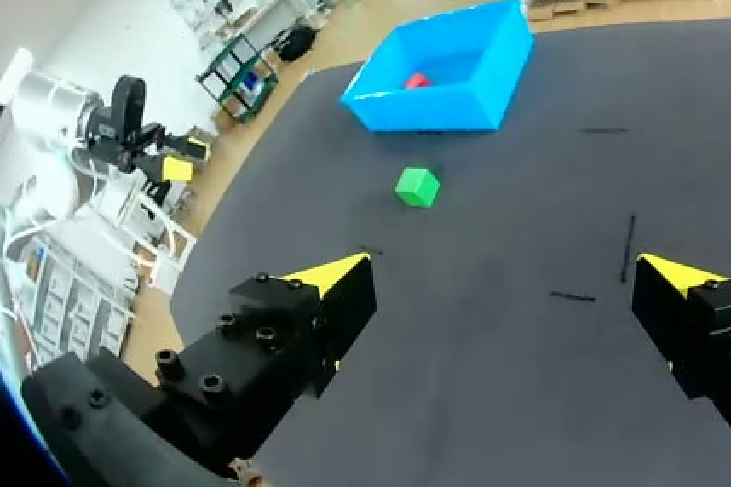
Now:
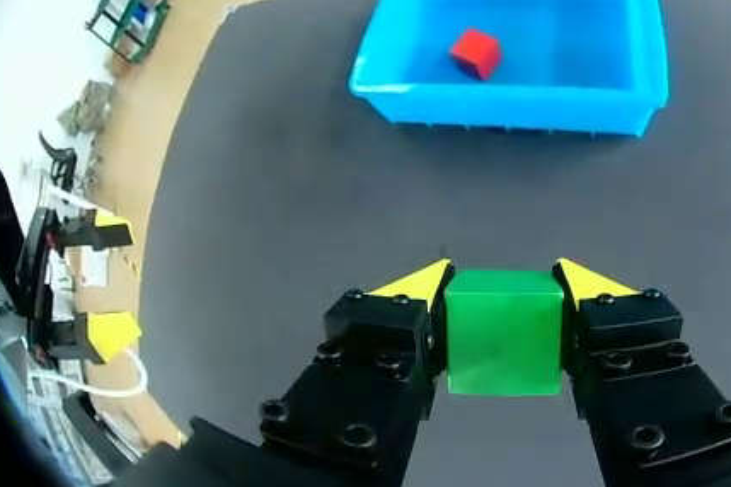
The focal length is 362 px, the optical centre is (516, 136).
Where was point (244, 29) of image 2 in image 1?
[315, 87]
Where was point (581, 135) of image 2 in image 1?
[466, 134]
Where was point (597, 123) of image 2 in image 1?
[465, 120]
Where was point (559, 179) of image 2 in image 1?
[444, 159]
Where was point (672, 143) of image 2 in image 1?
[523, 135]
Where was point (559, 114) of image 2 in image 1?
[440, 114]
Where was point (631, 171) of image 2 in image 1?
[488, 153]
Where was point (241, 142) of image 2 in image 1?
[297, 148]
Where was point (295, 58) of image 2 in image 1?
[341, 102]
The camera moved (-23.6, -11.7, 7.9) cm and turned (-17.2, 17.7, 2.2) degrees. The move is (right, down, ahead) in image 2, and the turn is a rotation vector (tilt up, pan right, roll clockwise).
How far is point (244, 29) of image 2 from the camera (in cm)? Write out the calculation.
Match in image 1: (315, 87)
Lens distortion: too large to triangulate
Depth by eye ≈ 41.6 cm
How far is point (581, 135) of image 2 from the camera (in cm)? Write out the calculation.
Match in image 1: (466, 134)
Lens distortion: small
With the camera's turn undone = (466, 134) rotated by (17.2, -17.7, -2.2) degrees = (334, 19)
Shift in x = 334 - 581 = -247 px
Pixels from centre = 334 - 516 = -182 px
Depth = (focal length * move right - pixels from centre * move ahead) / shift = (362 * (-23.6) - (-182) * 7.9) / (-247) = (-8543.2 - (-1437.8)) / (-247) = -7105.4 / (-247) = 28.8 cm
